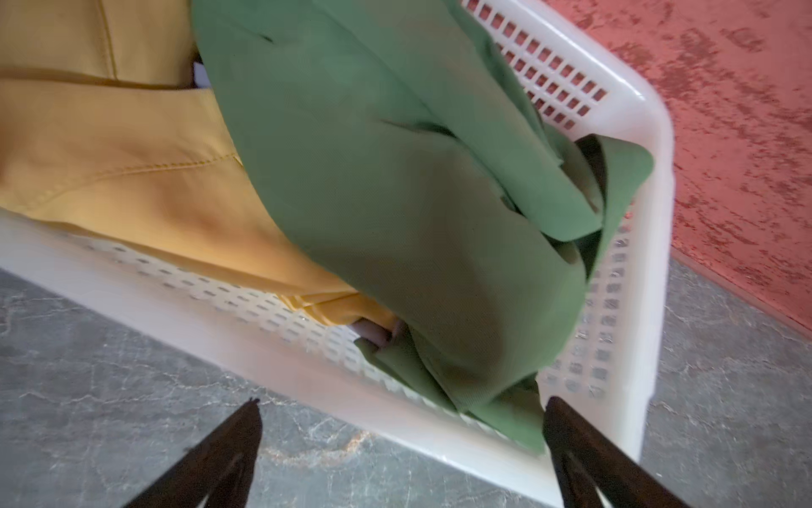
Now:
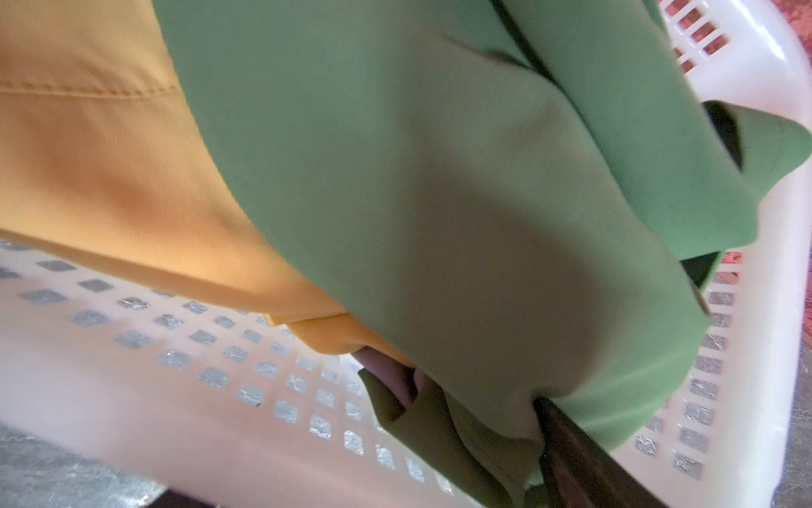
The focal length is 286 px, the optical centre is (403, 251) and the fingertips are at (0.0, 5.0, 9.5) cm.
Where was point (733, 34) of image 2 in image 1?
[608, 87]
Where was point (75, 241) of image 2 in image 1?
[184, 252]
